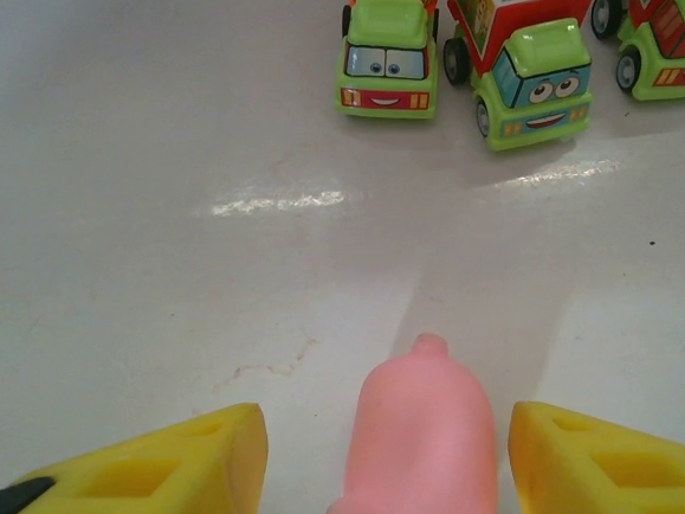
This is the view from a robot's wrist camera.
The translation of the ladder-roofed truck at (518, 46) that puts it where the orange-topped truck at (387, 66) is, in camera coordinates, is 0.03 meters to the left, 0.00 meters down and 0.01 meters forward.
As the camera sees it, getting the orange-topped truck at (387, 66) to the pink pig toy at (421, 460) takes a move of 0.01 meters to the right, 0.09 meters down and 0.04 meters back.
